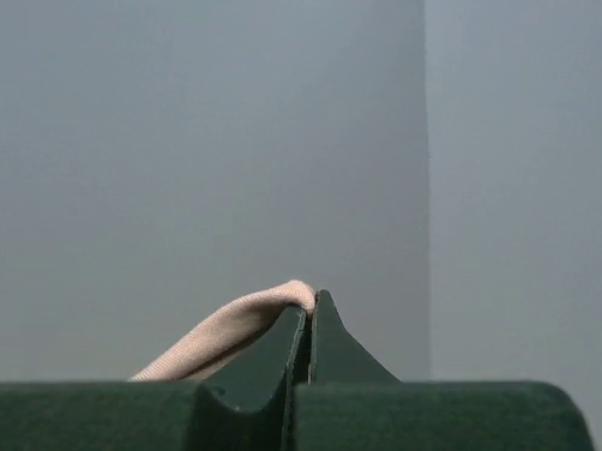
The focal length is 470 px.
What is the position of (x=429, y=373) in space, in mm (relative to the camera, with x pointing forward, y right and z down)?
(873, 245, 281)

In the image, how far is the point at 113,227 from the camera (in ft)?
2.200

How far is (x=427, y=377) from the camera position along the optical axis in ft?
2.871

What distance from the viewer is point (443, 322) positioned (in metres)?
0.788

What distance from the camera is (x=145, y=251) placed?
2.270ft

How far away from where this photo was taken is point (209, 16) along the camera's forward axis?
1.963ft

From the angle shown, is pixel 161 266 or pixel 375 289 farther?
pixel 375 289

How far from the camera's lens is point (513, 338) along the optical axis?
62.6 centimetres

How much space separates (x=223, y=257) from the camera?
71.6cm

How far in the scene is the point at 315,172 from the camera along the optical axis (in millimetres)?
693

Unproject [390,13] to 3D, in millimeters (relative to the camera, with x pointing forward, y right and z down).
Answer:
(633, 121, -286)

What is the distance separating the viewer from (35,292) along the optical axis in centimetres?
68.9

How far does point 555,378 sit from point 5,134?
30.11 inches

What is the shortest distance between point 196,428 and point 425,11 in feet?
2.327

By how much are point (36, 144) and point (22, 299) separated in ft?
0.755

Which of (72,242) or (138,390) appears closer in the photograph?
(138,390)

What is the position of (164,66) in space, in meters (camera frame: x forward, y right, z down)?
(0.611, -0.172, -0.201)

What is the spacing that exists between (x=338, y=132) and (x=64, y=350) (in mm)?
530

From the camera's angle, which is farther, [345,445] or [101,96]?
[101,96]

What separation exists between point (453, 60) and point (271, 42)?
10.20 inches

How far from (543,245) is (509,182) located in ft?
0.307

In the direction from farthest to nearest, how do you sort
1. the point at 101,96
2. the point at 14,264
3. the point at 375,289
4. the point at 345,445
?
the point at 375,289, the point at 14,264, the point at 101,96, the point at 345,445

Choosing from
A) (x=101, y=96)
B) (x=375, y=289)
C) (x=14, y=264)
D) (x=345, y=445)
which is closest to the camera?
(x=345, y=445)
